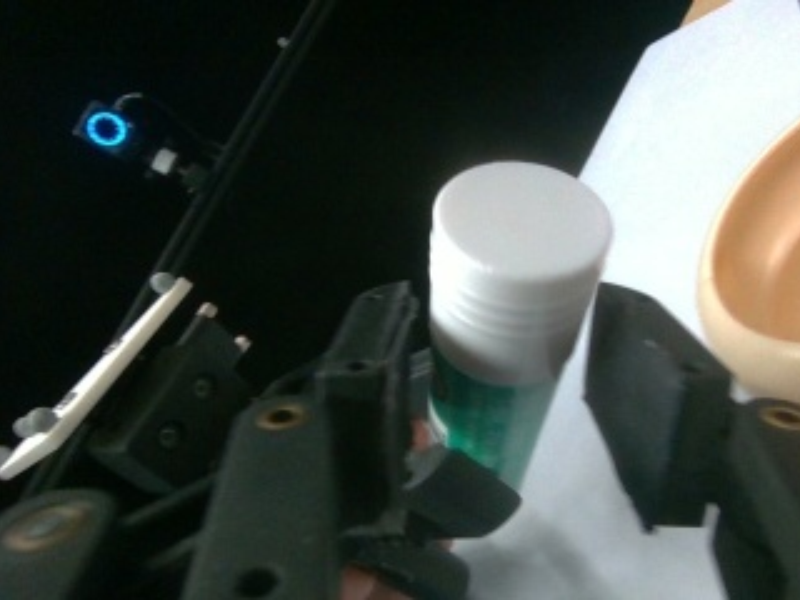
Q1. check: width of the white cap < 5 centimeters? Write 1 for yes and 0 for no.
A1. 1

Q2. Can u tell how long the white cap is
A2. That's around 3.5 centimeters.

